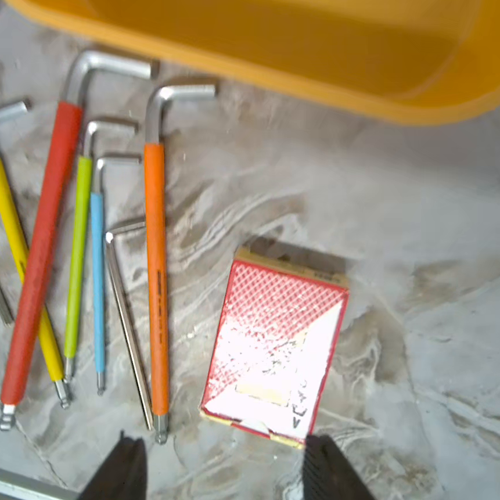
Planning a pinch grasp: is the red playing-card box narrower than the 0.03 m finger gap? no
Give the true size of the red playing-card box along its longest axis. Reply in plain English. Maybe 0.095 m.
